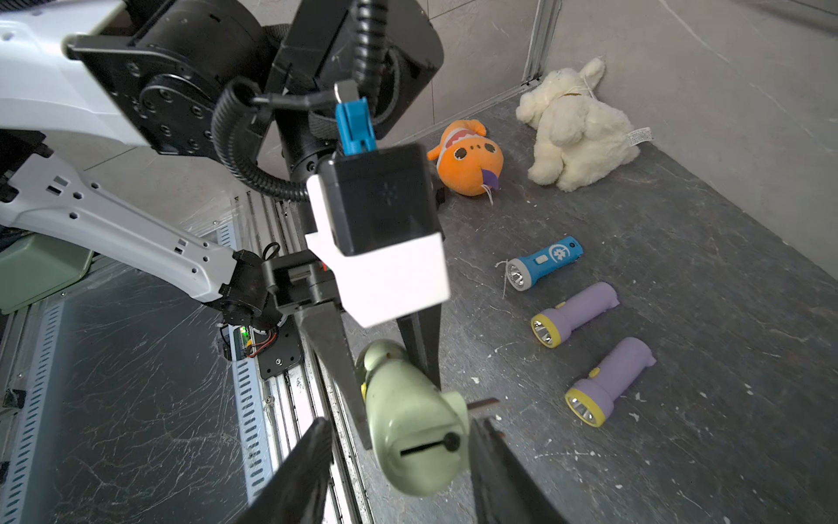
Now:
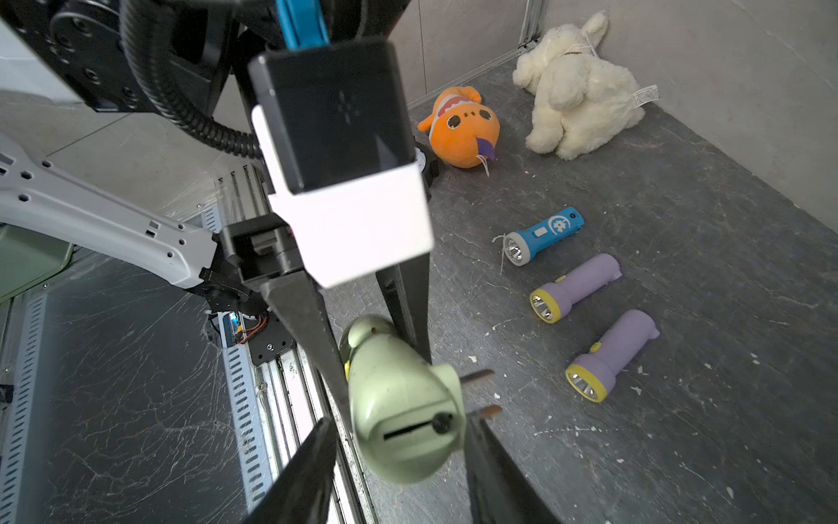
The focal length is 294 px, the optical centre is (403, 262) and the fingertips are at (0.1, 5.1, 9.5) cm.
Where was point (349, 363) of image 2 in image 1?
[366, 385]
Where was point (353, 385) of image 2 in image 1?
[371, 406]
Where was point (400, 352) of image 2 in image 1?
[413, 378]
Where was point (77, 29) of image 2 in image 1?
[161, 96]
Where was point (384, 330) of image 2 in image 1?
[398, 356]
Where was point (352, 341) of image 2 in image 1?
[368, 364]
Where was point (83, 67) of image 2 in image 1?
[159, 123]
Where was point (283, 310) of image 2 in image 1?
[313, 335]
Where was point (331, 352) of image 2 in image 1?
[352, 375]
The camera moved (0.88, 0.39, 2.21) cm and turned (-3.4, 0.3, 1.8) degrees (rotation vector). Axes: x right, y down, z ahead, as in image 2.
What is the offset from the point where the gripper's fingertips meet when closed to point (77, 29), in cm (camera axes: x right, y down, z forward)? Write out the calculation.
Match in image 1: (161, 96)
Lens distortion: small
With the camera's turn undone = (161, 96) rotated by (3.4, -0.3, -1.8) degrees = (144, 80)
Disparity in x = 144 - 77 = 67 px
Pixels from centre = 144 - 403 = -259 px
Depth = (focal length · move right - pixels from centre · move ahead) / disparity = (294 · 0.88 - (-259) · 2.21) / 67 = (258.72 - (-572.39)) / 67 = 831.11 / 67 = 12.4 cm
Right of the camera ≈ -13.8 cm
Down from the camera ≈ -9.2 cm
From the fingertips = (right, down, depth) - fingertips = (-13.8, -9.2, 12.4) - (0.1, 5.1, 9.5) = (-13.9, -14.3, 2.9) cm
Between the fingers? no
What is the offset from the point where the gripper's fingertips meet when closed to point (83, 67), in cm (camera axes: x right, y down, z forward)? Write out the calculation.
Match in image 1: (159, 123)
Lens distortion: small
With the camera's turn undone = (159, 123) rotated by (3.4, -0.3, -1.8) degrees = (144, 108)
Disparity in x = 144 - 83 = 61 px
Pixels from centre = 144 - 403 = -259 px
Depth = (focal length · move right - pixels from centre · move ahead) / disparity = (294 · 0.88 - (-259) · 2.21) / 61 = (258.72 - (-572.39)) / 61 = 831.11 / 61 = 13.6 cm
Right of the camera ≈ -14.9 cm
Down from the camera ≈ -8.5 cm
From the fingertips = (right, down, depth) - fingertips = (-14.9, -8.5, 13.6) - (0.1, 5.1, 9.5) = (-15.0, -13.6, 4.1) cm
Between the fingers? no
